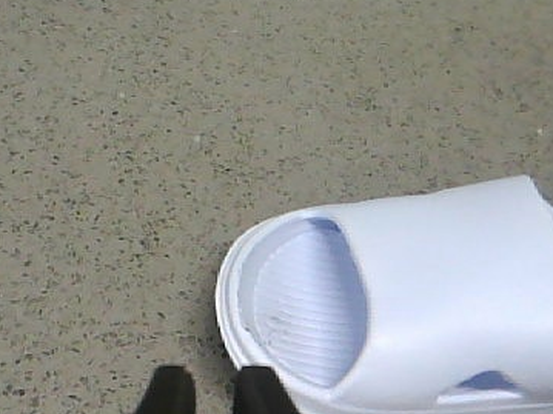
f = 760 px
[request] Can you tell me which is farther away, the point at x=145, y=203 or the point at x=492, y=393?
[reply] The point at x=145, y=203.
[request] The point at x=116, y=247 is how far from the point at x=492, y=393, in cm?
[reply] 15.1 cm.
[request] I'd like the distance from the camera to the point at x=184, y=257. In cm, please.
[reply] 30.7 cm.
